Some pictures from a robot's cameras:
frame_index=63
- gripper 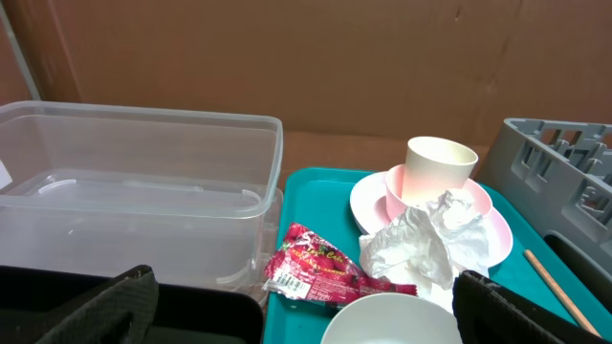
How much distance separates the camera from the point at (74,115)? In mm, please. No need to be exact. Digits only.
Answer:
364
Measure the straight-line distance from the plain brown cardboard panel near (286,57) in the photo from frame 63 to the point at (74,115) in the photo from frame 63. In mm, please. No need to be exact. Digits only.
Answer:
333
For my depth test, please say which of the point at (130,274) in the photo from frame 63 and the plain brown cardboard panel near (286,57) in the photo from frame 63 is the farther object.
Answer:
plain brown cardboard panel near (286,57) in the photo from frame 63
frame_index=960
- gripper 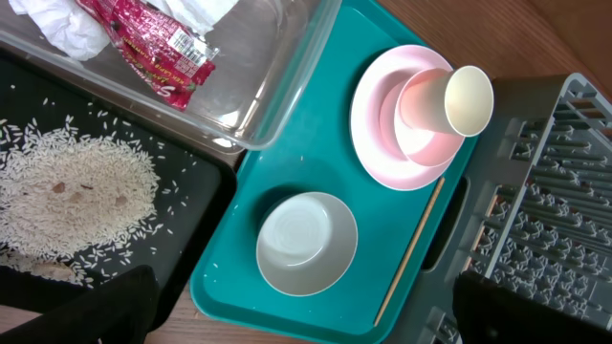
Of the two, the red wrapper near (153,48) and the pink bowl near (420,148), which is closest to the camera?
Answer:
red wrapper
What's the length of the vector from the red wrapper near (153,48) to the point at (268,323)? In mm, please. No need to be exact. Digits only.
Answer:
325
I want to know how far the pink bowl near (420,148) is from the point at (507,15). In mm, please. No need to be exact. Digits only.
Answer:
279
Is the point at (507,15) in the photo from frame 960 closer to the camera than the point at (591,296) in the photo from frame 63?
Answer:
nope
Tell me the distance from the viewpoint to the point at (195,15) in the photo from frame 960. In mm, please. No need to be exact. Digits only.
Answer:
286
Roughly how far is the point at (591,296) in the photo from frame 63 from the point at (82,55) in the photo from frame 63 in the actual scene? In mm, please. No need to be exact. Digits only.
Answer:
814
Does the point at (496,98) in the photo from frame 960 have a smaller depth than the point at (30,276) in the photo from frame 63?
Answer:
nope
